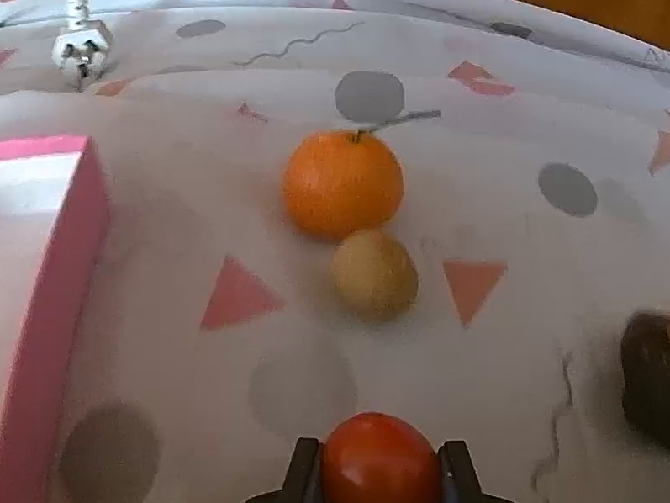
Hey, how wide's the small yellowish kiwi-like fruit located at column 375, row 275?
0.024 m
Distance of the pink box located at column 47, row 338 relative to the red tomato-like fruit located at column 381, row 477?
0.089 m
